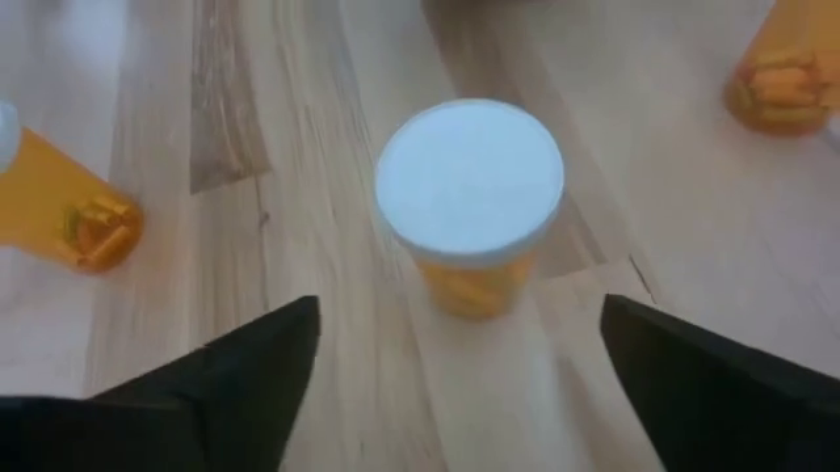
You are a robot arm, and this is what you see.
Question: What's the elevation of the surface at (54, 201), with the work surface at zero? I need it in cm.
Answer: 3.8

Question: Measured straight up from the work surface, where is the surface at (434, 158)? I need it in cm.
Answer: 6.3

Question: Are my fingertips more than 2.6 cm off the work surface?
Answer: yes

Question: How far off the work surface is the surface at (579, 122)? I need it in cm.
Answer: 0.0

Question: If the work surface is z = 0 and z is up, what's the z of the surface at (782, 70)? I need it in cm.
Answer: 2.2

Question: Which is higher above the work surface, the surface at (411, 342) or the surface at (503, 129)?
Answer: surface at (503, 129)

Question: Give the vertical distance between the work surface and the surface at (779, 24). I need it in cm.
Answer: 3.5

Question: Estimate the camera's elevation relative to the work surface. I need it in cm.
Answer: 15.2

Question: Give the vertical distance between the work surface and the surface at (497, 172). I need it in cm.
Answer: 6.3

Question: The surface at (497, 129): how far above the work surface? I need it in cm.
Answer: 6.3

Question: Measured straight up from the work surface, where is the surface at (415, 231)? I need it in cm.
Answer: 6.3

